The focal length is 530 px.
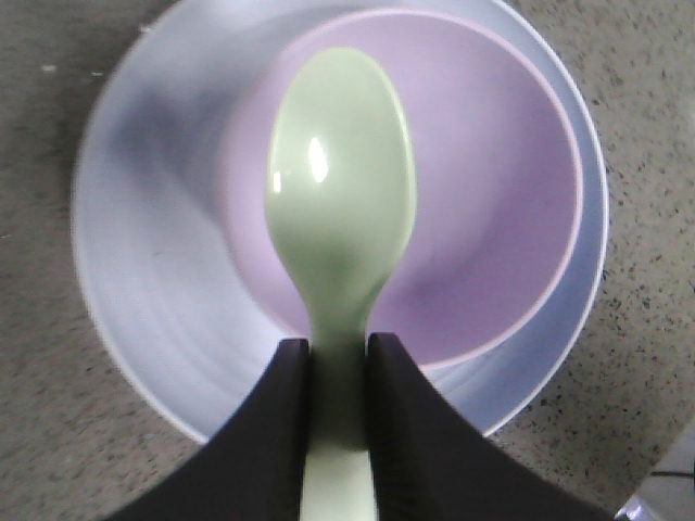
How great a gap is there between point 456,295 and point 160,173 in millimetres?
141

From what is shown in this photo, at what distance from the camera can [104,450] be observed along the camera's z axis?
0.796 ft

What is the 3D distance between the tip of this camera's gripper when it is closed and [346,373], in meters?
0.009

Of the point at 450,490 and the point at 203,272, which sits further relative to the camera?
the point at 203,272

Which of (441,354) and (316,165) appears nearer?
(316,165)

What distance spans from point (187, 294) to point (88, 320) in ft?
0.164

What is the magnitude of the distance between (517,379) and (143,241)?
0.574 ft

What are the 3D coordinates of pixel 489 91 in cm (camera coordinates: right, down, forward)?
(6.4, -6.2, 22.9)

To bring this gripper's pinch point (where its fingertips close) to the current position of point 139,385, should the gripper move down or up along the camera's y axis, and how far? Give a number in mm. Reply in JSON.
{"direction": "down", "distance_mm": 29}

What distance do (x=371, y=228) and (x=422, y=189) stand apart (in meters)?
0.133

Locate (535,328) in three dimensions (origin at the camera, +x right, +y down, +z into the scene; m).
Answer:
(0.090, 0.041, 0.246)

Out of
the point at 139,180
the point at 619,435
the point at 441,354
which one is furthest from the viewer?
the point at 619,435

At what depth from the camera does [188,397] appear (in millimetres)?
224

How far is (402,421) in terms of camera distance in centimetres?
8.3

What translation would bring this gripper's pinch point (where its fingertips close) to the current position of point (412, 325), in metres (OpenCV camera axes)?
(0.031, 0.007, 0.106)

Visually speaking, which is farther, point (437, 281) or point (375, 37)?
point (437, 281)

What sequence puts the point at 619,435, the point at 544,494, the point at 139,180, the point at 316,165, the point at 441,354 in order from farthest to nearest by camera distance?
the point at 619,435, the point at 139,180, the point at 441,354, the point at 316,165, the point at 544,494

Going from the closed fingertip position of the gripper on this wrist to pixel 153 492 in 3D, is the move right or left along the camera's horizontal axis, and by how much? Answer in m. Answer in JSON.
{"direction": "left", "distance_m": 0.022}

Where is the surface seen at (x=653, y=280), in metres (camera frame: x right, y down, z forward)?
(0.154, 0.021, 0.266)

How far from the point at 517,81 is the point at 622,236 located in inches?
4.12

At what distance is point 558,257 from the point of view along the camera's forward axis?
8.35 inches

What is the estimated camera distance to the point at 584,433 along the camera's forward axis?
25.8cm

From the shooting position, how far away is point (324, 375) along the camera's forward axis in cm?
11.1

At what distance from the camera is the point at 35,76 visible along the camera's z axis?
251 mm

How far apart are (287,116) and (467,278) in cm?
13.8

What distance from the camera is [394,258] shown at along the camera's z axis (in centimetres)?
12.0

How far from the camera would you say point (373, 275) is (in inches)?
4.67
